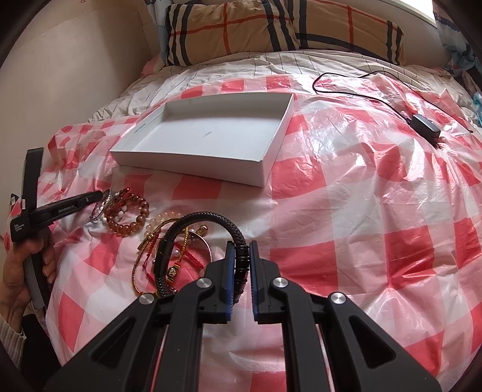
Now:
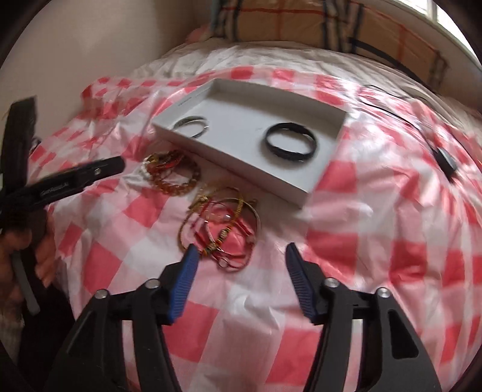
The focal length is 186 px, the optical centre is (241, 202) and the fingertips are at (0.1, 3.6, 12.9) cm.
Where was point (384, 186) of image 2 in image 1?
[357, 171]
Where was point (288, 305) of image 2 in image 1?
[253, 346]
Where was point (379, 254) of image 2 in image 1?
[368, 259]
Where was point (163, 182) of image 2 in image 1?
[115, 224]
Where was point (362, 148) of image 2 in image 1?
[324, 137]
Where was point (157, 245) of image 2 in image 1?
[113, 290]
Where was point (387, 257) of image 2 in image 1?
[381, 259]
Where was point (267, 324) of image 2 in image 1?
[229, 371]
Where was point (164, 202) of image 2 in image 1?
[119, 245]
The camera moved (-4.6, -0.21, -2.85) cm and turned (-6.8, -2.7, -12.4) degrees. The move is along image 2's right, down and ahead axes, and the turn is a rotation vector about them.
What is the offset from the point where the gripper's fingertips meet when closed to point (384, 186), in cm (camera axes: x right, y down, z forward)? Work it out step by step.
Same point in image 1: (357, 171)
Lens distortion: too large to triangulate
Depth ≈ 18.1 cm
Right of the camera ≈ 17.8 cm
Down from the camera ≈ -2.0 cm
From the fingertips = (right, down, depth) − fingertips = (17.8, -2.0, 18.1) − (0.1, 3.6, 12.9) = (17.7, -5.6, 5.2) cm
Between the fingers? no
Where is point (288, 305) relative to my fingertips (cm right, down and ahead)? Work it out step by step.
Same point in image 1: (253, 346)
Lens distortion: too large to triangulate
Depth ≈ 13.1 cm
Right of the camera ≈ 3.8 cm
Down from the camera ≈ 8.4 cm
From the fingertips = (right, down, depth) − fingertips = (3.8, 8.4, 13.1) − (0.1, 3.6, 12.9) = (3.7, 4.8, 0.2) cm
Between the fingers? no
